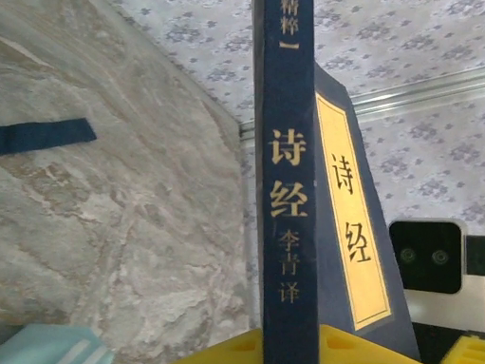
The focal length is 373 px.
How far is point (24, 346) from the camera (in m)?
0.257
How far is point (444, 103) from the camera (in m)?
0.706
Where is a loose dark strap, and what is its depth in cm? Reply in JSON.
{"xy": [33, 136], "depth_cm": 32.5}
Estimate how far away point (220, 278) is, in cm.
60.3
